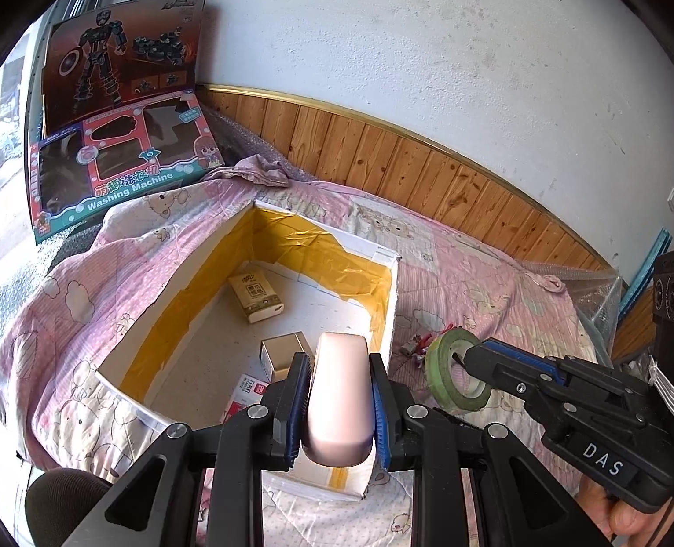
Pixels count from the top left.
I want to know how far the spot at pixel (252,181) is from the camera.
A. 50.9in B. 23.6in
B. 23.6in
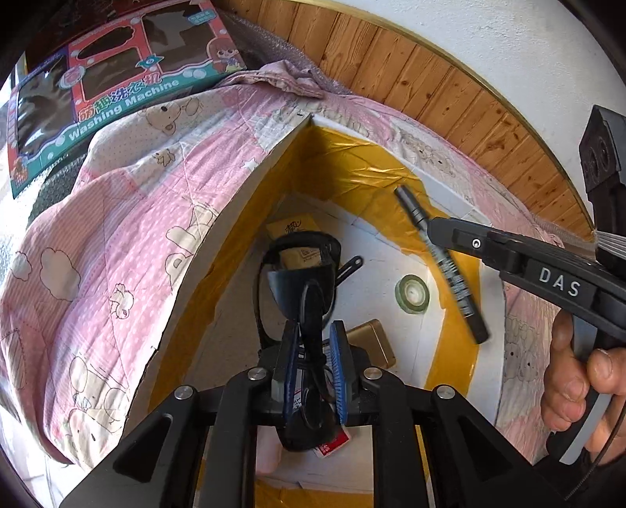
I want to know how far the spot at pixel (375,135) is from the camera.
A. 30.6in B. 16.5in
B. 16.5in
